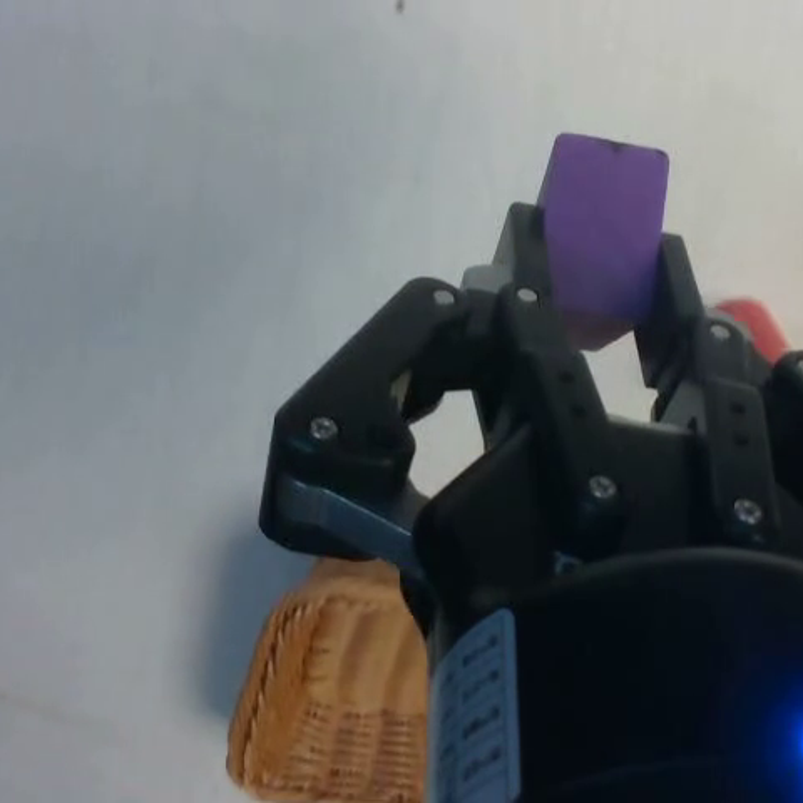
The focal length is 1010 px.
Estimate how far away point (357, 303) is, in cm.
43.3
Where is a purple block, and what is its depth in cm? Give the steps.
Location: (598, 246)
Opposite edges: (545, 236), (656, 252)
Apparent size = sqrt((656 - 545)**2 + (252 - 236)**2) = 112 px
True size ~ 2.5 cm
Depth = focal length * true size / apparent size = 1010 * 2.5 / 112 = 22.5 cm
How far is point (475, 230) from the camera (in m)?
0.412
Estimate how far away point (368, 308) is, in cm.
43.5
